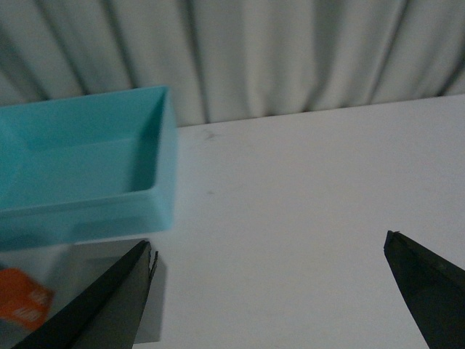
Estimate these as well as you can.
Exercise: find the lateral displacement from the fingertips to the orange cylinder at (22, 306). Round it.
23 cm left.

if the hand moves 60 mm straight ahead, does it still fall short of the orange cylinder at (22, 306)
Yes.

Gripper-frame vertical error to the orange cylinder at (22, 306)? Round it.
20 cm down.

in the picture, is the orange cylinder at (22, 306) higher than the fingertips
No.

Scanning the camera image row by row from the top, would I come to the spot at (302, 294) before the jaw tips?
No.

